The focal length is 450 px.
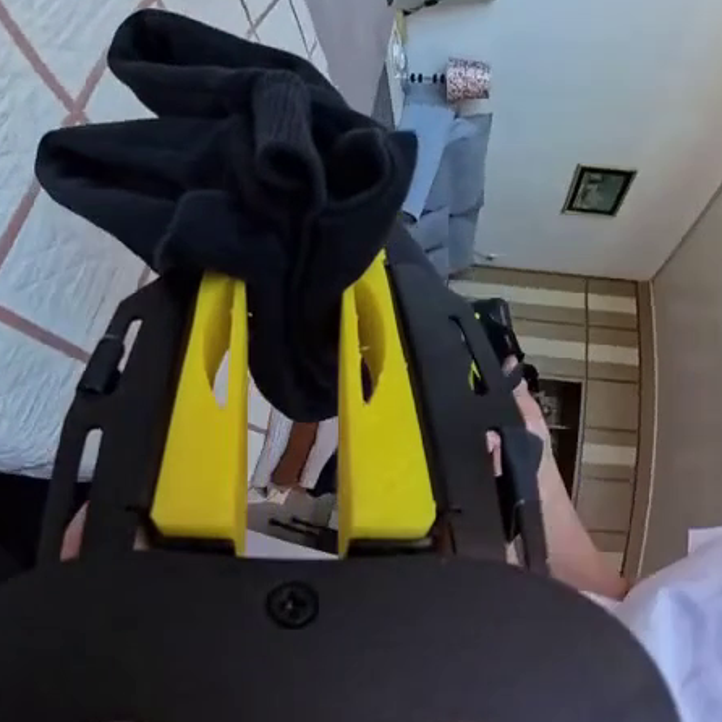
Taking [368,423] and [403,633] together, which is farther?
[368,423]

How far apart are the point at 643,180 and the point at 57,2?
322.6 centimetres

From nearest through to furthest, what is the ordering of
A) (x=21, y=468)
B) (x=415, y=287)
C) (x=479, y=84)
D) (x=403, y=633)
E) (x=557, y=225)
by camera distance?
(x=403, y=633)
(x=415, y=287)
(x=21, y=468)
(x=479, y=84)
(x=557, y=225)

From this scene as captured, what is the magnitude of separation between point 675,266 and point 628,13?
7.462ft

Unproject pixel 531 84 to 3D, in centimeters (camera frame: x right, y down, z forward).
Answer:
(94.7, -135.0, 199.2)

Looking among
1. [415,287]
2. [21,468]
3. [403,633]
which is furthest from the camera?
[21,468]

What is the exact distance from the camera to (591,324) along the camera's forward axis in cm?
365.1

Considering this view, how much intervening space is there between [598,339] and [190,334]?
4.064 m

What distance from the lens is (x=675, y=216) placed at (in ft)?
9.152

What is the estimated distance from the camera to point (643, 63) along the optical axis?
66.88 inches

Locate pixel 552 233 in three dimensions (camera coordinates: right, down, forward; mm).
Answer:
(1498, -898, 3271)

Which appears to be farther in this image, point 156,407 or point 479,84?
point 479,84

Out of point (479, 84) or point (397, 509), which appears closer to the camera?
point (397, 509)

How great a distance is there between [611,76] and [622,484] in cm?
287.2

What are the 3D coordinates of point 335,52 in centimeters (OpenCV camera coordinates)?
(-3.4, -68.0, 85.7)

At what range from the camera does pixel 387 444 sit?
0.079 metres

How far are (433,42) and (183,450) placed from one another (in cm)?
232.8

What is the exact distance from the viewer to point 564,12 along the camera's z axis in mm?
1533

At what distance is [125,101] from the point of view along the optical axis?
317mm

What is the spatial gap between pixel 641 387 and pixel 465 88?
284.0 centimetres

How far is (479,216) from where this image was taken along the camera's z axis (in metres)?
3.194

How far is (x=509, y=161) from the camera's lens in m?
2.590

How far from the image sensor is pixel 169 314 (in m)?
0.092
